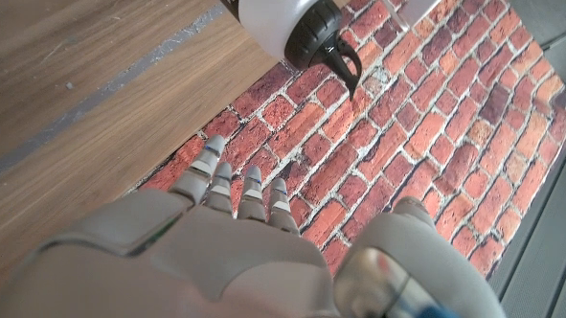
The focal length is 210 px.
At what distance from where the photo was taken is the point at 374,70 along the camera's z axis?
63.9cm

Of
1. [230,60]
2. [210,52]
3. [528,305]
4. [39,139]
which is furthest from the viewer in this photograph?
[528,305]

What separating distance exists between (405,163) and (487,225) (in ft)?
0.96

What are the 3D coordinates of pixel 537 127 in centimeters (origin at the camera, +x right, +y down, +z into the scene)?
(84.1, -9.4, 68.7)

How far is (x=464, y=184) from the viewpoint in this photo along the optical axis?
1.988ft

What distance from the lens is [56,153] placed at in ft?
0.86

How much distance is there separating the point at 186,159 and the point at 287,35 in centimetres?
43.4

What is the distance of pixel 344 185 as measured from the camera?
0.56 metres

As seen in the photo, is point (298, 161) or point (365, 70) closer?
point (298, 161)

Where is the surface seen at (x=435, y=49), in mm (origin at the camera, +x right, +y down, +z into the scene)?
(507, -336, 711)

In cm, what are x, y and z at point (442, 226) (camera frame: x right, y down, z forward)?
(45.4, 17.8, 58.6)

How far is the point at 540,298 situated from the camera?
3.301 ft

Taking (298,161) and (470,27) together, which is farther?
(470,27)

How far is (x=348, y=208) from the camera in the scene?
54.7 cm

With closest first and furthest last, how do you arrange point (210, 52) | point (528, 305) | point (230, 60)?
point (210, 52), point (230, 60), point (528, 305)

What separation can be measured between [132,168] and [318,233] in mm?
424

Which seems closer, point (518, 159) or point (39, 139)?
point (39, 139)

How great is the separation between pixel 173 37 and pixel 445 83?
31.16 inches

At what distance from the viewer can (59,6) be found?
173mm

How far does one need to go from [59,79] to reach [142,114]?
11.8 centimetres

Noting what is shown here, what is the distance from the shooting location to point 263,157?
0.54 metres

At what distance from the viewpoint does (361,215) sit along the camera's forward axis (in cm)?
54.7

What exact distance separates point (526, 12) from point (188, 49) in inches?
87.37
